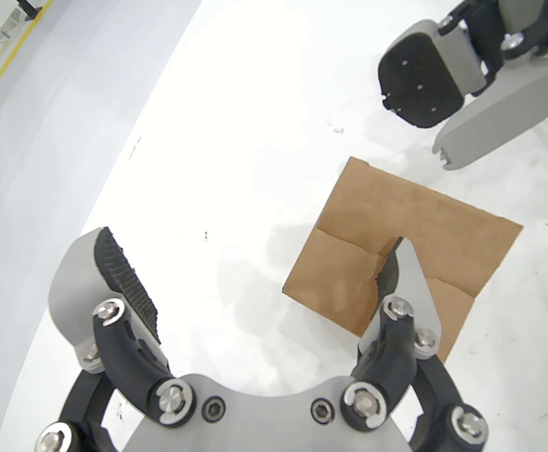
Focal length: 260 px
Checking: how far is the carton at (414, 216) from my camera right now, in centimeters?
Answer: About 12.3 cm from the camera.
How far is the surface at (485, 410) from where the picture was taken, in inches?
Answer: I'd say 6.4 in.
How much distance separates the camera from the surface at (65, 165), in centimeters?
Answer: Estimated at 125.4 cm.
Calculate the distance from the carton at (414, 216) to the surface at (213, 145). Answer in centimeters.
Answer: About 21.2 cm.
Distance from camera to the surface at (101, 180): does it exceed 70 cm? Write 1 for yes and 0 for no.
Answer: 1
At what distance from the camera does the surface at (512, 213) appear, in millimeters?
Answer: Around 194 mm.
